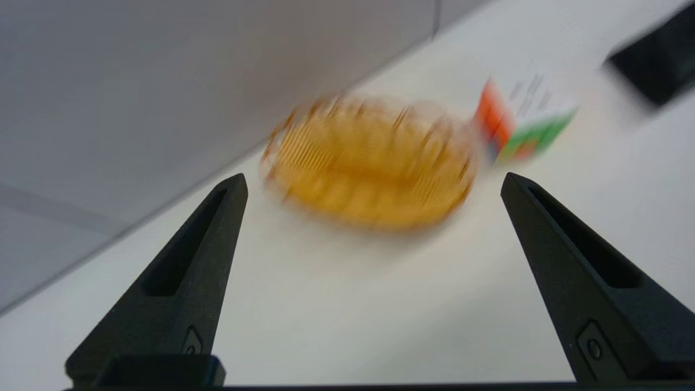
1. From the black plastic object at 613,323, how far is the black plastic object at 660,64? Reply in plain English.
Between the black plastic object at 613,323 and the black plastic object at 660,64, the distance is 37cm.
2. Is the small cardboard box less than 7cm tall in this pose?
yes
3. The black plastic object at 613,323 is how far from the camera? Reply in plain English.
The black plastic object at 613,323 has a depth from the camera of 7cm.
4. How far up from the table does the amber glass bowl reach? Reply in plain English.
In this pose, the height of the amber glass bowl is 5cm.
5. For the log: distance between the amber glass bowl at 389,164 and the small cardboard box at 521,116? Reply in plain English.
The amber glass bowl at 389,164 and the small cardboard box at 521,116 are 12cm apart.
